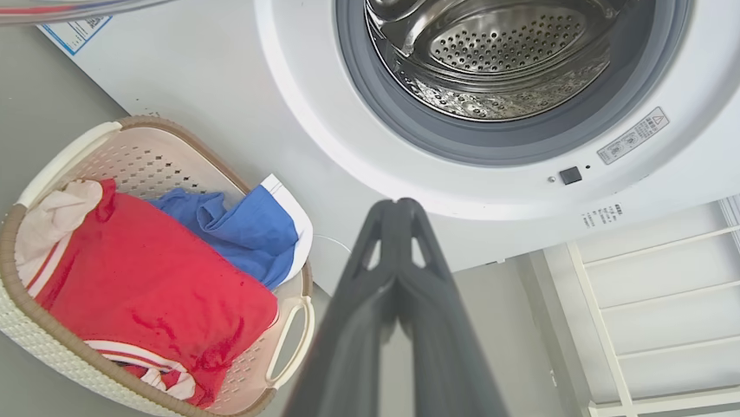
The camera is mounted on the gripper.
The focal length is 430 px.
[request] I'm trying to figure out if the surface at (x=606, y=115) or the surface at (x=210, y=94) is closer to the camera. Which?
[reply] The surface at (x=606, y=115)
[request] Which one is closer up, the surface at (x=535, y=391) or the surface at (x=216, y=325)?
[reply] The surface at (x=216, y=325)
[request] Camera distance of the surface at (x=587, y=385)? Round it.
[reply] 2.01 m
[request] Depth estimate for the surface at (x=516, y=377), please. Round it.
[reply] 1.43 m
